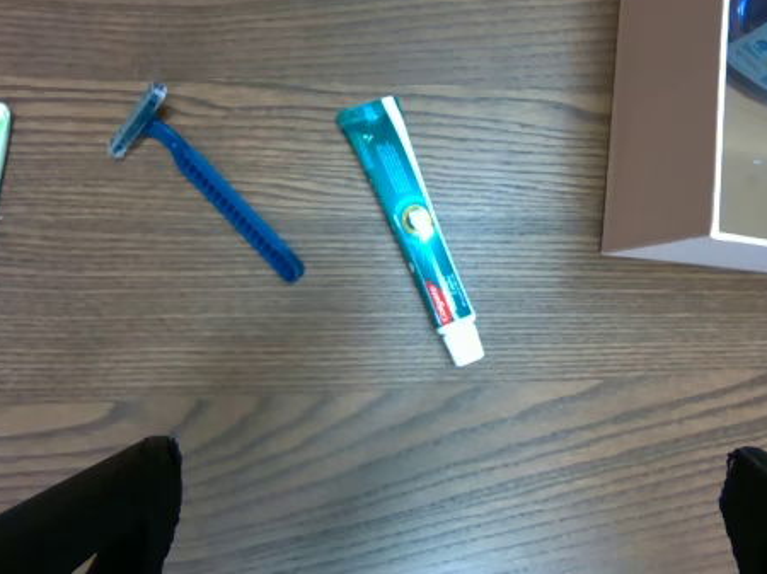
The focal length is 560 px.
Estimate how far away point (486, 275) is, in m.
0.301
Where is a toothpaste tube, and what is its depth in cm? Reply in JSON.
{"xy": [372, 121], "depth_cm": 28.7}
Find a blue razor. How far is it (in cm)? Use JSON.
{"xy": [144, 123], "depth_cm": 26.7}
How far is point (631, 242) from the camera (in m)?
0.278
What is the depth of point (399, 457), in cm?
28.8
